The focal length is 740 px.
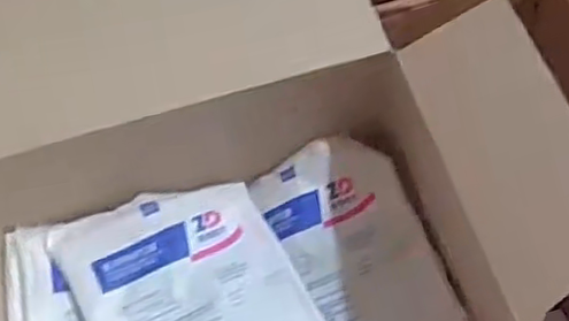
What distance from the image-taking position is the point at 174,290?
1.491ft

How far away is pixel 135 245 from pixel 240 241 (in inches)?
2.60

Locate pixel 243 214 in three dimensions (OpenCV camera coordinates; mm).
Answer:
(-27, 36, 488)

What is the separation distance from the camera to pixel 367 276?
471 mm

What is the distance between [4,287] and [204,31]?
222 mm

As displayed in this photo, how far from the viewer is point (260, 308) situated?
45.3 centimetres

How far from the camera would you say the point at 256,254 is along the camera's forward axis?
472mm

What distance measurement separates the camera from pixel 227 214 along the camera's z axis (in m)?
0.485

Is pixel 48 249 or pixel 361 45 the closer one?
pixel 48 249

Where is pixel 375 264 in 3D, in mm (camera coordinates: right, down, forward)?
(58, 67, 473)

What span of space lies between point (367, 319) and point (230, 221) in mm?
108

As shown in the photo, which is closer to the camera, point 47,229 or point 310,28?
point 47,229

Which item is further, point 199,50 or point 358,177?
point 199,50

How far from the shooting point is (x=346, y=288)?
0.471m

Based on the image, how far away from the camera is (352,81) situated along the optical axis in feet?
1.693

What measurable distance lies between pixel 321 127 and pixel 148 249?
0.152m

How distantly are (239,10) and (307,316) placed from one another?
0.741ft

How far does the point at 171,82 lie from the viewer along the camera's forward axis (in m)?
0.546

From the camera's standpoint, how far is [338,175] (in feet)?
1.629

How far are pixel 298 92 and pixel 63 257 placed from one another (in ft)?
0.645

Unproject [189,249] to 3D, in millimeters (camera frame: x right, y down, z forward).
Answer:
(-60, 56, 467)
